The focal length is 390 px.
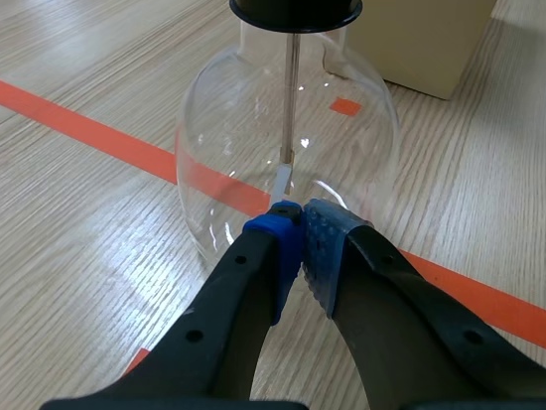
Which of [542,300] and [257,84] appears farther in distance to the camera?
[542,300]

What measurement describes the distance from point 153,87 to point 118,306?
173 mm

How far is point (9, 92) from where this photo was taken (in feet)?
0.903

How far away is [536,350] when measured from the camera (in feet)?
0.548

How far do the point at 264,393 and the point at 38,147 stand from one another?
0.654 ft

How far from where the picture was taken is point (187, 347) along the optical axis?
0.072 m

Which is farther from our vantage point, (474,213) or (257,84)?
(474,213)

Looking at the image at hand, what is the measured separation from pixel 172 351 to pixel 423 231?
0.169 m

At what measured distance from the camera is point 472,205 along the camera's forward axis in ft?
0.726

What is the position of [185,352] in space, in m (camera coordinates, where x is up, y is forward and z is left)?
(-0.027, 0.071, 0.016)

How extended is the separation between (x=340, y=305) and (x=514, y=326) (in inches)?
4.17

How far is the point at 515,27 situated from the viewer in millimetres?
372

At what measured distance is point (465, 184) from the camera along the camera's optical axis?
232 mm

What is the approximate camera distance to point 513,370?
0.066 meters

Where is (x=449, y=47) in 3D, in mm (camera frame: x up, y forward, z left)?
(106, 260, -118)

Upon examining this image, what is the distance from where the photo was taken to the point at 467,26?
247 mm

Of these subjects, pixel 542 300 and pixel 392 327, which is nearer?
pixel 392 327

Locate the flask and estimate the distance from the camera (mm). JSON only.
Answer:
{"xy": [249, 146], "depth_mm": 139}
